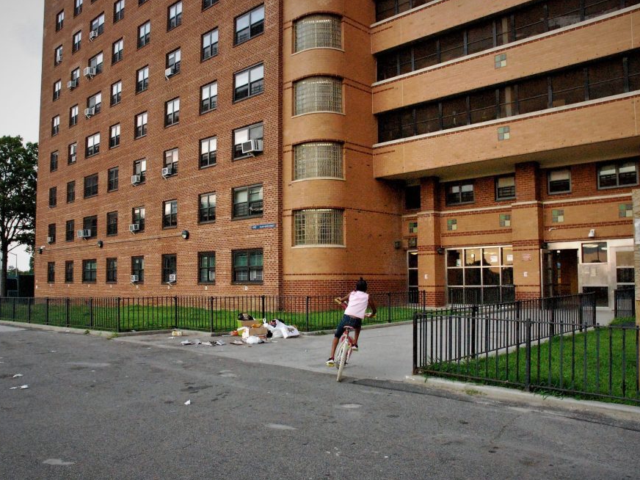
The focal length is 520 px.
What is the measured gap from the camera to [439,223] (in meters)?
26.3

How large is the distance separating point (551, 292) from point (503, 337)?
13.0 meters

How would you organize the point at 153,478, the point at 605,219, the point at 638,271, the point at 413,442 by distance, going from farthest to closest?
the point at 605,219, the point at 638,271, the point at 413,442, the point at 153,478

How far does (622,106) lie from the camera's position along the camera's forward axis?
64.4 feet

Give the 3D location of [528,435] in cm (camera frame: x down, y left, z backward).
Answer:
(216, -230, -583)

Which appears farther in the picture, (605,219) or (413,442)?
(605,219)

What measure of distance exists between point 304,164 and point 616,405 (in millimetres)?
19195

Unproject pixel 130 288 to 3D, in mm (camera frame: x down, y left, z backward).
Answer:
(3062, 11913, -32663)

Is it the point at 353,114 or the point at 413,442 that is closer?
the point at 413,442

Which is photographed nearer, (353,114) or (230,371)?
(230,371)

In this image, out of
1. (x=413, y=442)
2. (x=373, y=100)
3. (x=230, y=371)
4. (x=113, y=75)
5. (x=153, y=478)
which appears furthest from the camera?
(x=113, y=75)

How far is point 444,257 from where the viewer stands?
26.3 metres

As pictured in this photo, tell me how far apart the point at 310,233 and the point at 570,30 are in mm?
13488

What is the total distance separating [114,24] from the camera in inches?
1436

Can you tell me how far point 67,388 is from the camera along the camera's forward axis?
8.28 metres

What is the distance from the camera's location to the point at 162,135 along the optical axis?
31286 millimetres

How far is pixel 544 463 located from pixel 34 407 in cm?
632

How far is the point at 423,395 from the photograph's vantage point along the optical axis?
25.6 feet

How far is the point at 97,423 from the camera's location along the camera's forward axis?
6.23 meters

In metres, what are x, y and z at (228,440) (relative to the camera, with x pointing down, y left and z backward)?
(2.13, 0.97, -5.53)

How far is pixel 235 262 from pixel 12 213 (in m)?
40.7

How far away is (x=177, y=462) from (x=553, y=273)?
2198 centimetres

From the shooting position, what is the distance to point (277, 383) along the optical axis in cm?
868
